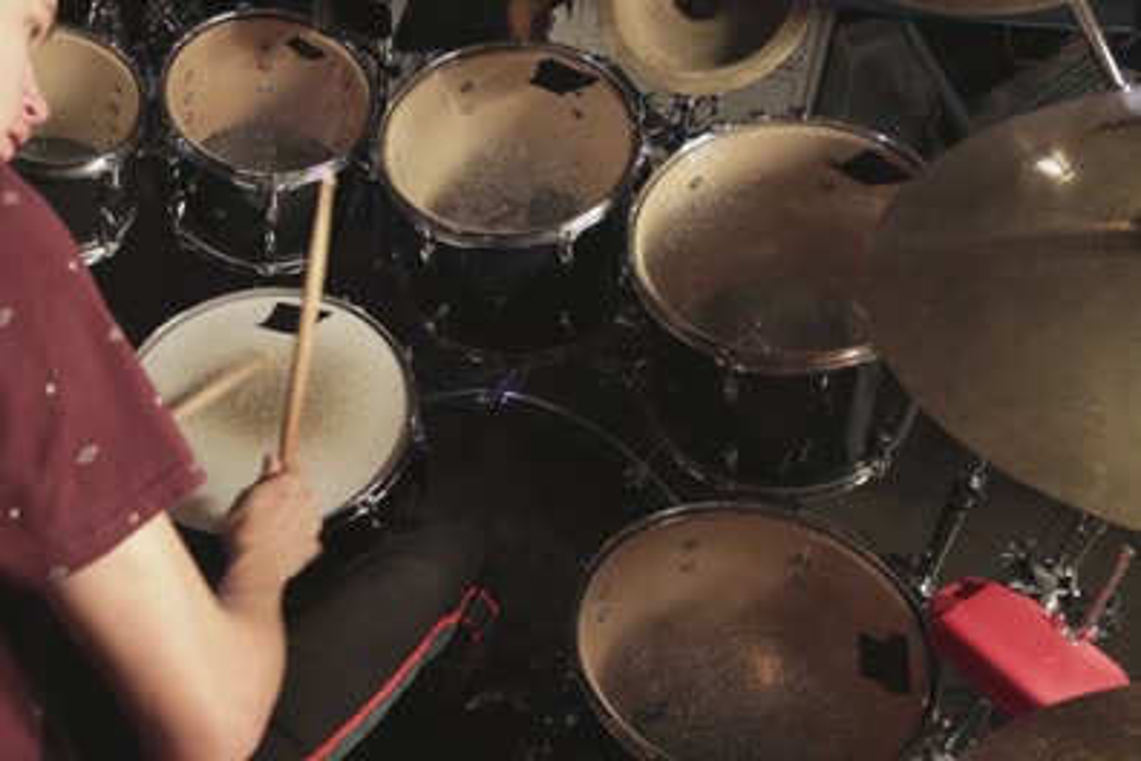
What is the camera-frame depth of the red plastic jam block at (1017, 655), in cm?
138.8
